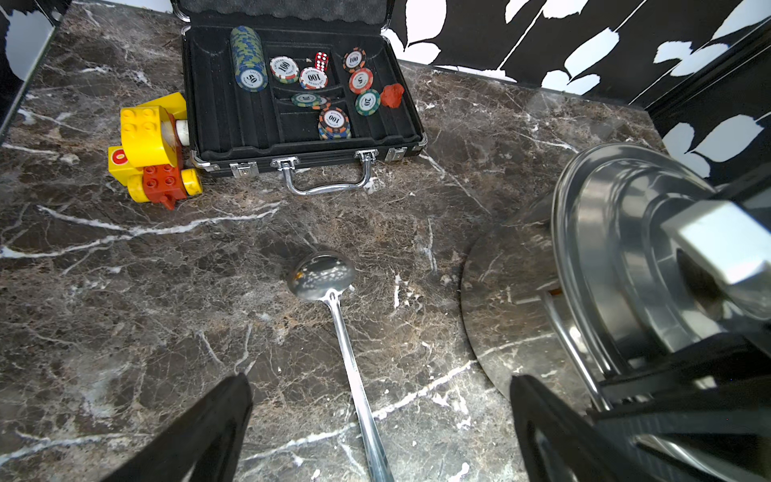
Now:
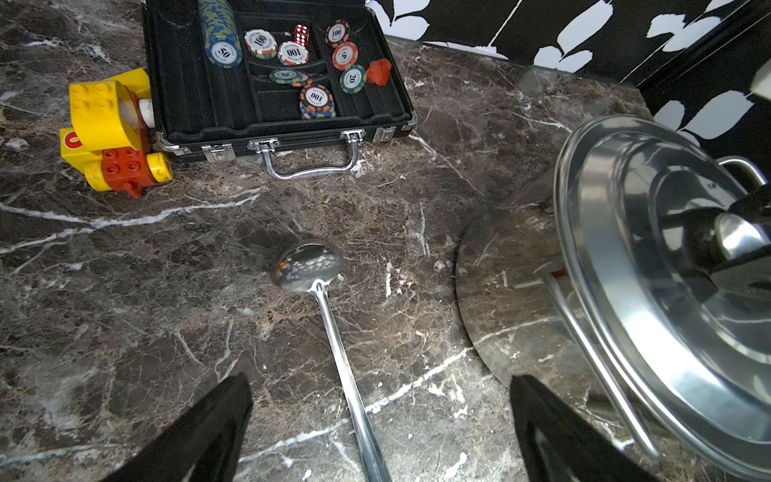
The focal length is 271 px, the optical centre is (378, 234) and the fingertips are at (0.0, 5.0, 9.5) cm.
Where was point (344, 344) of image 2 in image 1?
[354, 351]
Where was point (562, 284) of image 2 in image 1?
[559, 302]
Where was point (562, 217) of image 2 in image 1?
[559, 238]
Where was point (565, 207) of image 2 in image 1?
[562, 229]
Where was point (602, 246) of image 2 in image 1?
[596, 266]
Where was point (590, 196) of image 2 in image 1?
[586, 219]
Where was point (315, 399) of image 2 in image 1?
[325, 402]
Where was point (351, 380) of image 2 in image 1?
[360, 386]
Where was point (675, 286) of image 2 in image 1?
[665, 303]
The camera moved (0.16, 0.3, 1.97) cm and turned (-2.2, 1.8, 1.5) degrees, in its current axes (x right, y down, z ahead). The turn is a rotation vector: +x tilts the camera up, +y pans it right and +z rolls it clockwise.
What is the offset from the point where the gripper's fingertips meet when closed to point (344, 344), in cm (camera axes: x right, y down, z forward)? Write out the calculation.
Same point in image 1: (354, 351)
Lens distortion: small
Corrected for the turn = (354, 351) rotated by (2.2, -1.8, -1.5) degrees = (349, 340)
Shift in x = 349 − 344 = 5 px, too small to triangulate
Estimated depth ≈ 28.0 cm
Right of the camera ≈ -3.5 cm
Down from the camera ≈ 10.7 cm
From the fingertips = (right, down, depth) − fingertips = (-3.5, 10.7, 28.0) − (0.0, 5.0, 9.5) = (-3.5, 5.7, 18.5) cm
Would the fingertips close on that exact spot? no
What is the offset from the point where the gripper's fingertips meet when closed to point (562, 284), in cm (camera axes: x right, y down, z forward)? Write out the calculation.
Same point in image 1: (559, 302)
Lens distortion: small
Corrected for the turn = (559, 302) rotated by (2.2, -1.8, -1.5) degrees = (547, 285)
Shift in x = 547 − 562 = -15 px
Pixels from centre = 547 − 378 = 169 px
Depth = (focal length × move right − pixels from centre × move ahead) ÷ shift = (271 × 0.16 − 169 × 1.97) ÷ (-15) = (43.36 − 332.93) ÷ (-15) = -289.57 ÷ (-15) = 19.3 cm
Right of the camera ≈ 13.2 cm
Down from the camera ≈ 3.4 cm
From the fingertips = (right, down, depth) − fingertips = (13.2, 3.4, 19.3) − (0.0, 5.0, 9.5) = (13.2, -1.6, 9.8) cm
Would the fingertips close on that exact spot? no
